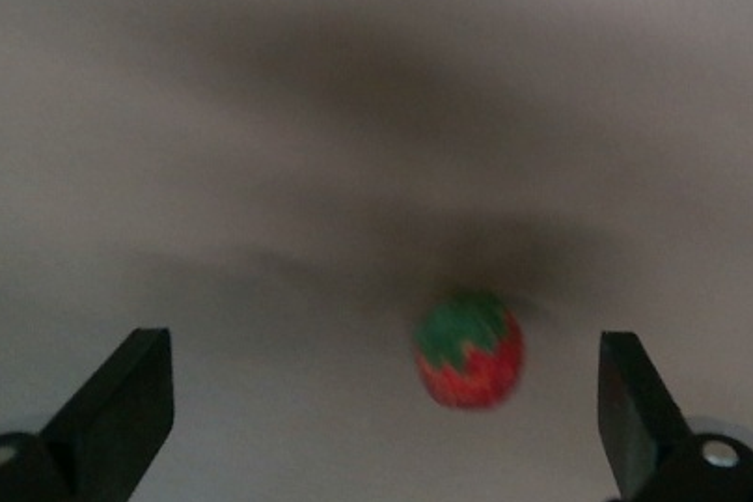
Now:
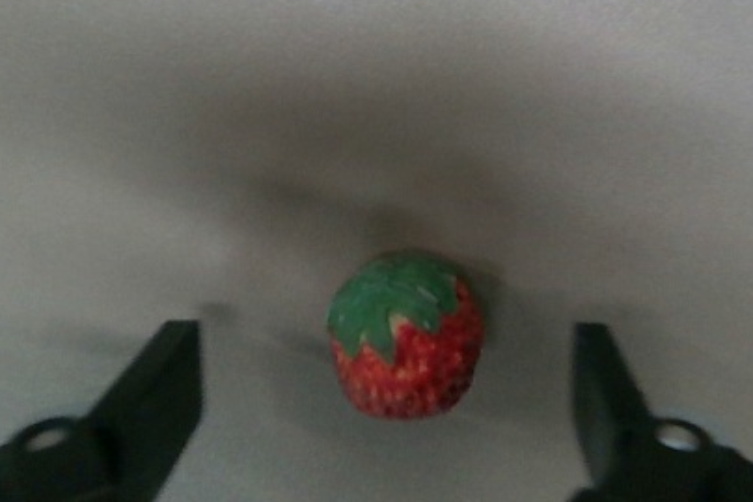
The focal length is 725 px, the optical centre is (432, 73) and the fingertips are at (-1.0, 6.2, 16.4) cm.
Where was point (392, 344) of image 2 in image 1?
[464, 362]
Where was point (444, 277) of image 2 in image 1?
[497, 311]
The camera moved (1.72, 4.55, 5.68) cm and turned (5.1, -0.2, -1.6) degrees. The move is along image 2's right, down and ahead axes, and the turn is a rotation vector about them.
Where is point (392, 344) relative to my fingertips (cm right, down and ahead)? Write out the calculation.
Same point in image 1: (464, 362)
Lens distortion: small
Without the rotation = (464, 362) rotated by (-5.1, 0.2, 1.6) degrees = (459, 441)
Parallax in y = 441 − 344 = 97 px
Pixels from centre = 441 − 73 = 368 px
Depth = (focal length × move down − pixels from centre × move ahead) / parallax = (725 × 4.55 − 368 × 5.68) / 97 = (3298.75 − 2090.24) / 97 = 1208.51 / 97 = 12.5 cm
Right of the camera = (x − centre x) × depth / focal length = (392 − 432) × 12.5 / 725 = -0.7 cm
Down from the camera = (y − centre y) × depth / focal length = (344 − 73) × 12.5 / 725 = 4.7 cm
Offset = (right, down, depth) − fingertips = (-0.7, 4.7, 12.5) − (-1.0, 6.2, 16.4) = (0.3, -1.5, -3.9) cm
Between the fingers? no
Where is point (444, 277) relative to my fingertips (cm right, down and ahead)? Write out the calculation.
Same point in image 1: (497, 311)
Lens distortion: small
Without the rotation = (497, 311) rotated by (-5.1, 0.2, 1.6) degrees = (494, 387)
Parallax in y = 387 − 277 = 110 px
Pixels from centre = 387 − 73 = 314 px
Depth = (focal length × move down − pixels from centre × move ahead) / parallax = (725 × 4.55 − 314 × 5.68) / 110 = (3298.75 − 1783.52) / 110 = 1515.23 / 110 = 13.8 cm
Right of the camera = (x − centre x) × depth / focal length = (444 − 432) × 13.8 / 725 = 0.2 cm
Down from the camera = (y − centre y) × depth / focal length = (277 − 73) × 13.8 / 725 = 3.9 cm
Offset = (right, down, depth) − fingertips = (0.2, 3.9, 13.8) − (-1.0, 6.2, 16.4) = (1.2, -2.3, -2.6) cm
Between the fingers? no
